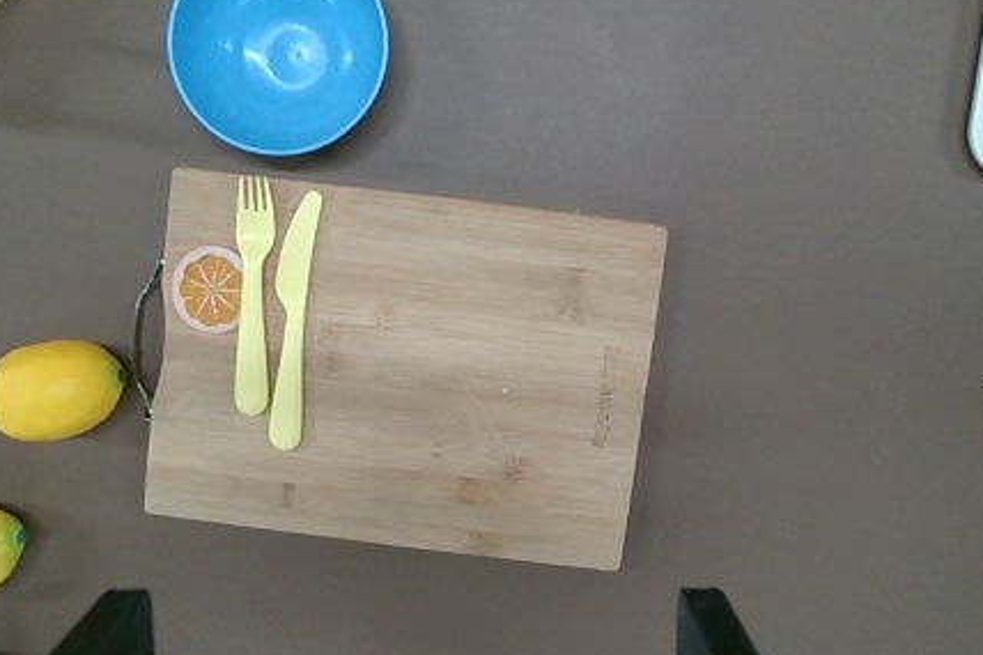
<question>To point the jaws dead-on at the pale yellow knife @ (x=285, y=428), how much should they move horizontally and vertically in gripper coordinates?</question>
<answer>left: 11.6 cm and down: 8.0 cm</answer>
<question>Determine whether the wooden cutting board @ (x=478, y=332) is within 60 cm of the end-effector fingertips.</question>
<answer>yep</answer>
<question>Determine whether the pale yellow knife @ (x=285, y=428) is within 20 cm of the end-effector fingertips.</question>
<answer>nope</answer>
